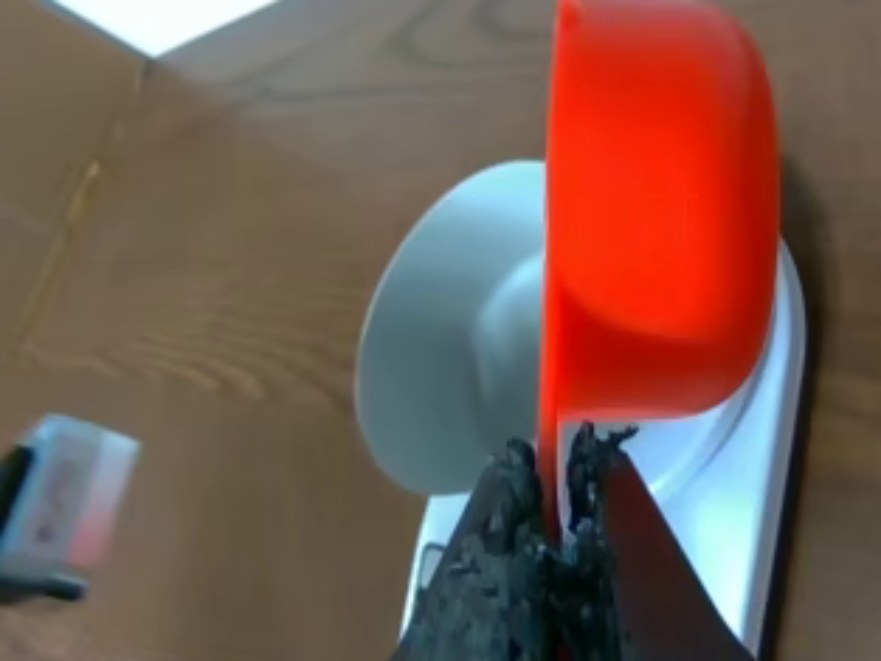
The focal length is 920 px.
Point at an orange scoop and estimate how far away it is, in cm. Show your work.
Position in the image: (662, 139)
Edges: (547, 241), (775, 248)
Size in pixels = sqrt((775 - 547)^2 + (248 - 241)^2) = 228 px
True size: about 2.4 cm
Depth = focal length * true size / size in pixels = 920 * 2.4 / 228 = 9.7 cm
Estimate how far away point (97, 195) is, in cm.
94.1
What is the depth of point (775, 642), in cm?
27.9
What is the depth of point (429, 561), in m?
0.36
